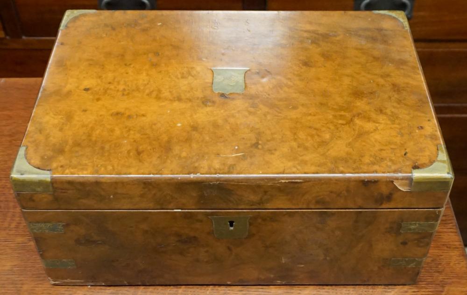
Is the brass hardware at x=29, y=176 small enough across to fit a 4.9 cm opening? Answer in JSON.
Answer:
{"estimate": true}
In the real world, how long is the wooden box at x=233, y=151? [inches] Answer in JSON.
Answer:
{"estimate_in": 16.0}
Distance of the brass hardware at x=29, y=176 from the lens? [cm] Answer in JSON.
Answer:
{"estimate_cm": 80.0}
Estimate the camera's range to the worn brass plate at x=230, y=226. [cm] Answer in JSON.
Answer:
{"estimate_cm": 84.3}
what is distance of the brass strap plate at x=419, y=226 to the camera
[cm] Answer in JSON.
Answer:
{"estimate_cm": 83.9}
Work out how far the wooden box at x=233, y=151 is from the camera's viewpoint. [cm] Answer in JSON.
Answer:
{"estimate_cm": 82.2}
